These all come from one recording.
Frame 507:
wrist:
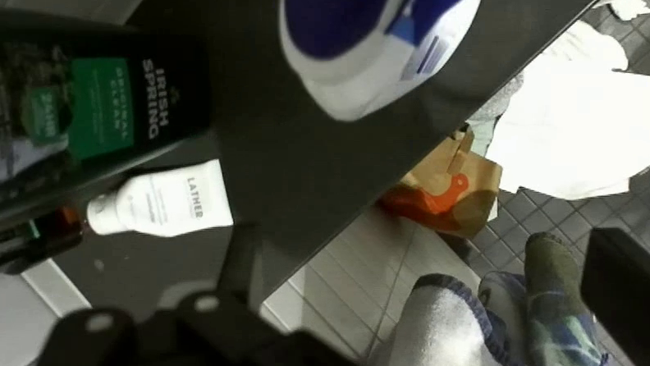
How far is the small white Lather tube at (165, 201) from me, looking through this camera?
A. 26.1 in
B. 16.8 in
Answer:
B
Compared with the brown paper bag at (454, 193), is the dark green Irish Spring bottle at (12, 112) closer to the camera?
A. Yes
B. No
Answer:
A
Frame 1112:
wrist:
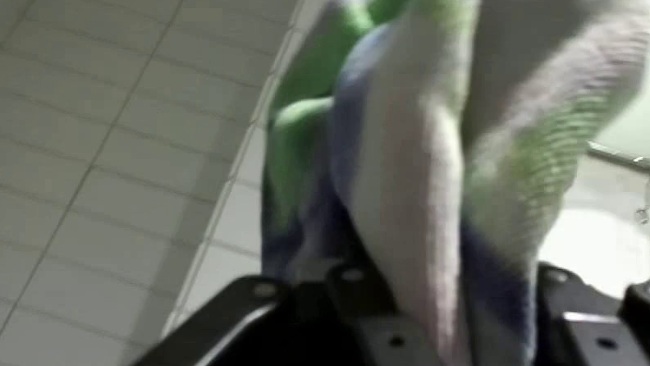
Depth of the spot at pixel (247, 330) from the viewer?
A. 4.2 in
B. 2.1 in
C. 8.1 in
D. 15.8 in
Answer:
A
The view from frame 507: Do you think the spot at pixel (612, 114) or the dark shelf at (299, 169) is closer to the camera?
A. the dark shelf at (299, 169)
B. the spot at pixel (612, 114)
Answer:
A
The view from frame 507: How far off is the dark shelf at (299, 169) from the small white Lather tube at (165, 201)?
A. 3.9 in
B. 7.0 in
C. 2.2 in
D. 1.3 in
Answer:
A
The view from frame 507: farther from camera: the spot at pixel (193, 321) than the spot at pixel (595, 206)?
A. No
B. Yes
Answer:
A
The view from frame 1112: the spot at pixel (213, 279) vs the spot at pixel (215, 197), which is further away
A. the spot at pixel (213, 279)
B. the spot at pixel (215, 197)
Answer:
B
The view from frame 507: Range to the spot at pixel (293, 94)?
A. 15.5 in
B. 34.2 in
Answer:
A
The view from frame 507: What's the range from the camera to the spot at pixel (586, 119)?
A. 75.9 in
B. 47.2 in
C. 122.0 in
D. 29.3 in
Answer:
B
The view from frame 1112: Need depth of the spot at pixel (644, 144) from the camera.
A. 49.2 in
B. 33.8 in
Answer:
B
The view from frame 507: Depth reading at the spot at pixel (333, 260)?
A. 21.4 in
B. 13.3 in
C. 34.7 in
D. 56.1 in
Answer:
C
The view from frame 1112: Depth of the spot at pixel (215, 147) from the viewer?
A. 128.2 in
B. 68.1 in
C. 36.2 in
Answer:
C
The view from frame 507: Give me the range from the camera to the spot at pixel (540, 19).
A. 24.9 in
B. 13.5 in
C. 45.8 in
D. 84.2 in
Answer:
B
